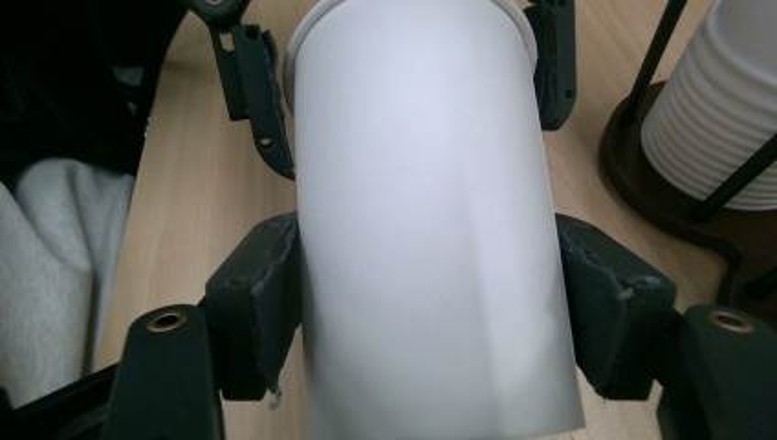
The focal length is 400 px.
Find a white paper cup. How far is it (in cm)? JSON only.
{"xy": [440, 358], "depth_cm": 6.8}
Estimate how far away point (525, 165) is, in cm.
8.1
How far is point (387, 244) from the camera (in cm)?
7.3
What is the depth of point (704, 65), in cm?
15.5
